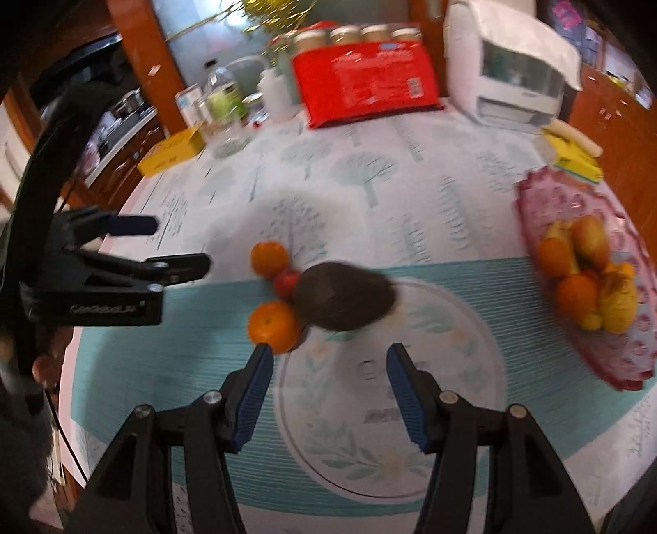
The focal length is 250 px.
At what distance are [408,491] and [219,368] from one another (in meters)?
0.206

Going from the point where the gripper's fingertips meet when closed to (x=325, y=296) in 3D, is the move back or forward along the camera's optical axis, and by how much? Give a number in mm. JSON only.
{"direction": "forward", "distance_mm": 56}

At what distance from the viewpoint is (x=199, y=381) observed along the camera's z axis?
0.215m

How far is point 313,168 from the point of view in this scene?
35.0 cm

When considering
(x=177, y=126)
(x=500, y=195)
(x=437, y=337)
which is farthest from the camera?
(x=177, y=126)

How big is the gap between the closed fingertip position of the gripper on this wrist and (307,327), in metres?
0.101

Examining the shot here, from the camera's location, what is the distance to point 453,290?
0.223 meters

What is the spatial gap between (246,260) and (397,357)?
224mm

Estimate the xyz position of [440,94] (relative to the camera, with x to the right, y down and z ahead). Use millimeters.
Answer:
(282, -476, 456)

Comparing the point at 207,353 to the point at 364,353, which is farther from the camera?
the point at 207,353

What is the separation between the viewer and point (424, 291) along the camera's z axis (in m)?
0.228

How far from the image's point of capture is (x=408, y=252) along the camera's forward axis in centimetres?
25.2

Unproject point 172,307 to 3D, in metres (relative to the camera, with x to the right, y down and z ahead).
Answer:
(-0.193, 0.030, 0.264)

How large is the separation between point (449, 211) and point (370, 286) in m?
0.166

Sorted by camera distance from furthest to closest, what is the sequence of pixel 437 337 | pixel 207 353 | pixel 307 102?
pixel 307 102 > pixel 207 353 > pixel 437 337

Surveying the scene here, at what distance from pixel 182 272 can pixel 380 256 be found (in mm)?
186

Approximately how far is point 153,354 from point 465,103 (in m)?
0.687

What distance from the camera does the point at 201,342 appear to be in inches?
9.30

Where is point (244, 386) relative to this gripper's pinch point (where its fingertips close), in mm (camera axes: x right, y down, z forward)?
(-32, 1, -48)

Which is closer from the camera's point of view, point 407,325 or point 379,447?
point 379,447

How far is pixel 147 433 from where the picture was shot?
49 millimetres

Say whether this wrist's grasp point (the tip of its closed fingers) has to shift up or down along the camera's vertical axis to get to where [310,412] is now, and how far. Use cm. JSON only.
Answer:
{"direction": "down", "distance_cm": 7.2}

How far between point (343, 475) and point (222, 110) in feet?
2.193

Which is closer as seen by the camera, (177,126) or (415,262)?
(415,262)

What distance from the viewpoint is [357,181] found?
0.319 meters

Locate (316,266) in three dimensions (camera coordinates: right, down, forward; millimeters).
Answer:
(-10, -13, 199)

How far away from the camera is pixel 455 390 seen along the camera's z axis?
17.9 centimetres
